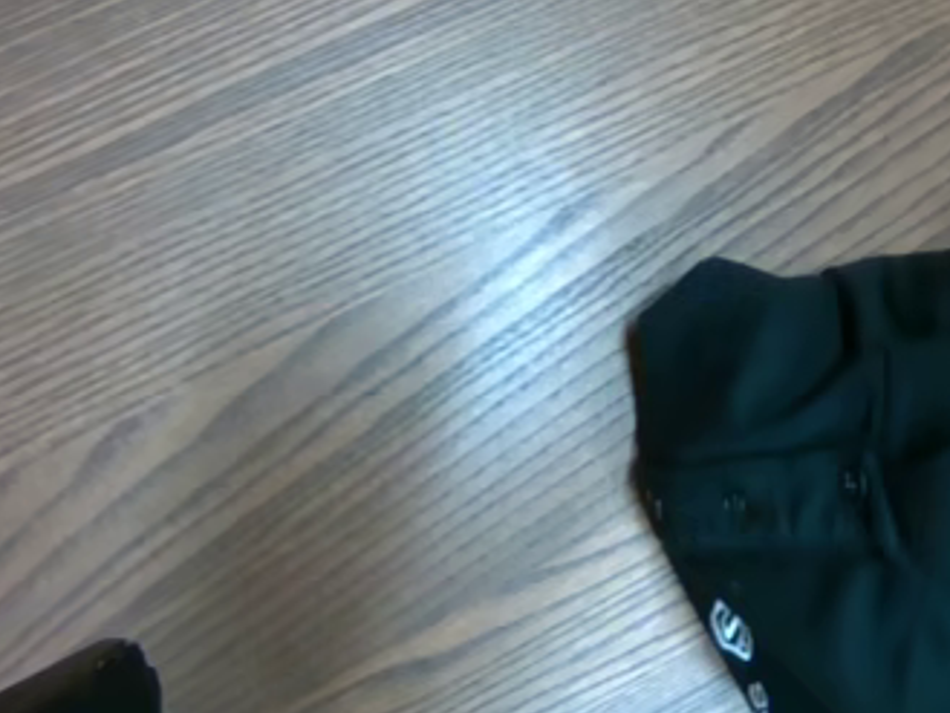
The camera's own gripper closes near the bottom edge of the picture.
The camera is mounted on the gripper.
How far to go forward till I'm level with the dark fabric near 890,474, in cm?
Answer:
approximately 19.2 cm
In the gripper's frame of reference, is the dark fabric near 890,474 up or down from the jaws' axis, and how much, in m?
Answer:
0.097 m down
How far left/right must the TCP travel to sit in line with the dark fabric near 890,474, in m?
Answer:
0.093 m to the right
